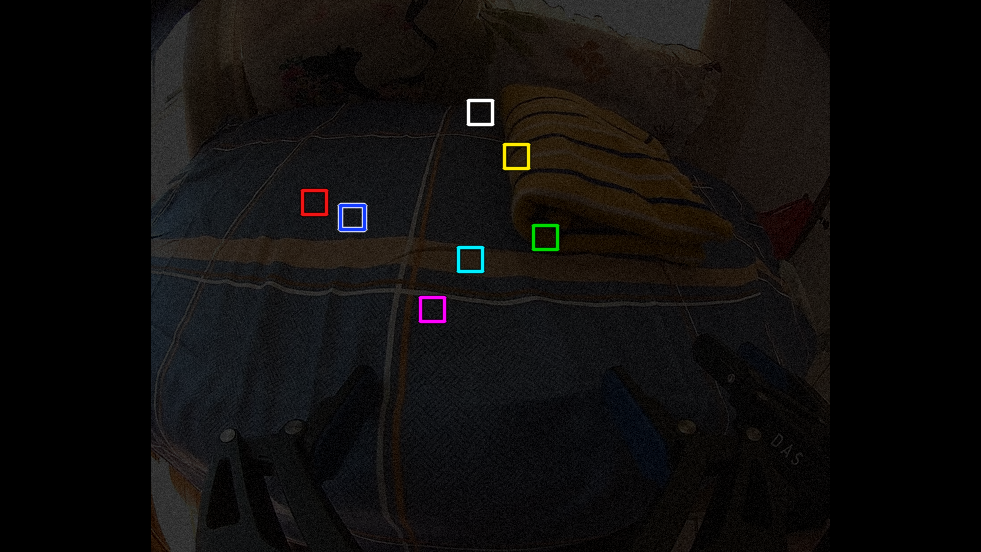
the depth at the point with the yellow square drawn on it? Maybe 193 mm.
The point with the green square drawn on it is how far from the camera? 183 mm or so.
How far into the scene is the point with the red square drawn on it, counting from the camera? I'd estimate 188 mm.
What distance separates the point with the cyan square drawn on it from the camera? Looks like 170 mm.
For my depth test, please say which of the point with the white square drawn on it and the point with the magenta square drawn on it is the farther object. The point with the white square drawn on it, I'd say.
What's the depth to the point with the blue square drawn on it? I'd estimate 183 mm.
